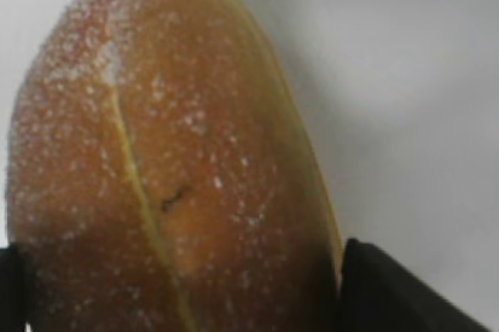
Q1. how far sideways is the bread at pixel (161, 207) from the tool tip
In centimetres, please.
A1. 0.4 centimeters left

Q2. To center the gripper's aim on the bread at pixel (161, 207), which vertical direction in the camera picture?
A) up
B) down
A2. A

